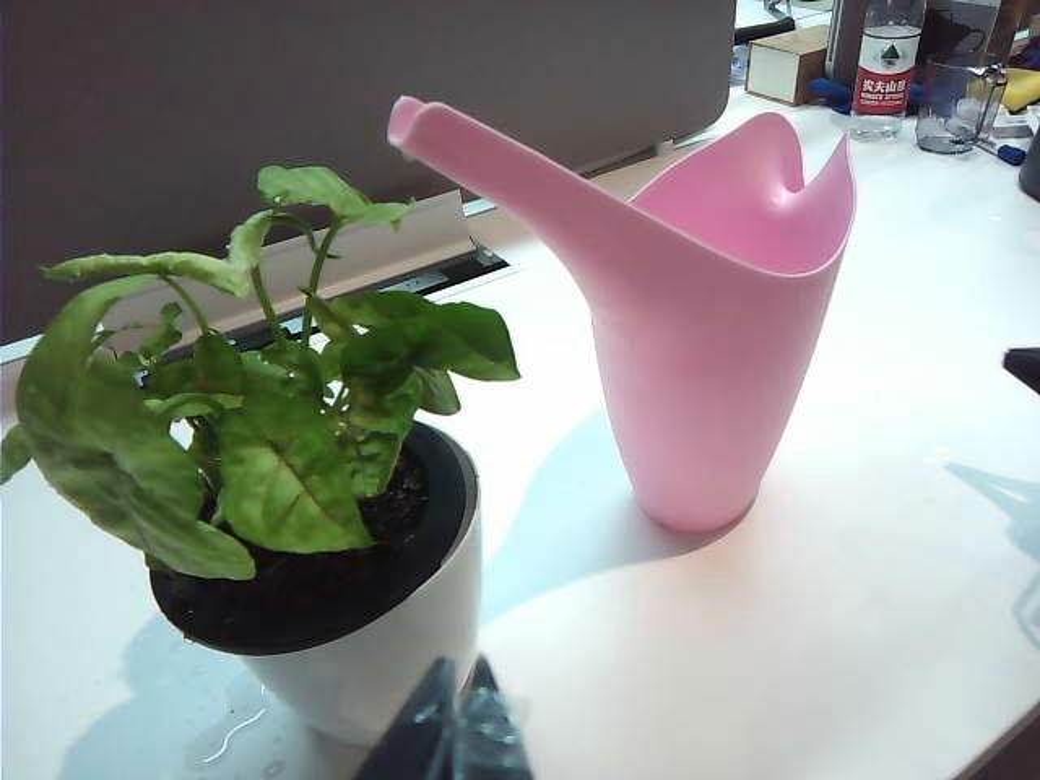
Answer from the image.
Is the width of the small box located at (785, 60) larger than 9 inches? no
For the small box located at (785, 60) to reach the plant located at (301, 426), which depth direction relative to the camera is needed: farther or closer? closer
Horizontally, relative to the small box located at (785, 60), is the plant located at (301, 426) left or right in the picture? left
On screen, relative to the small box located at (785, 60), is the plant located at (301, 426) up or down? down
